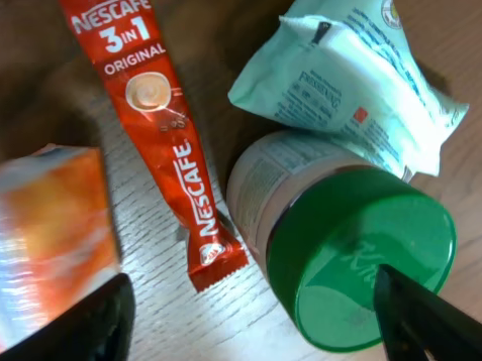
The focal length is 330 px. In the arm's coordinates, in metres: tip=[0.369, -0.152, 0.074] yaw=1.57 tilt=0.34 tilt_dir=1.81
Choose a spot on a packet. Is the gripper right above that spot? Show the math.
Packet: pixel (331, 80)
Spot straight below the gripper: (202, 208)
Offset right in the picture ≈ 0.052 m
Offset up in the picture ≈ 0.057 m
Picture right, in the arm's axes = (cos(yaw), sin(yaw)) = (cos(1.57), sin(1.57)) = (0.001, 1.000)
Picture up, in the arm's axes = (-sin(yaw), cos(yaw)) = (-1.000, 0.001)
Move = offset right × picture right + offset up × picture up = 0.052 × (0.001, 1.000) + 0.057 × (-1.000, 0.001) = (-0.057, 0.052) m
New position = tip + move = (0.369, -0.152) + (-0.057, 0.052) = (0.312, -0.100) m
Length of the move = √((-0.057)² + 0.052²) = 0.077 m
Lined up (within 0.02 m)? 0.077 ≥ 0.02, so no
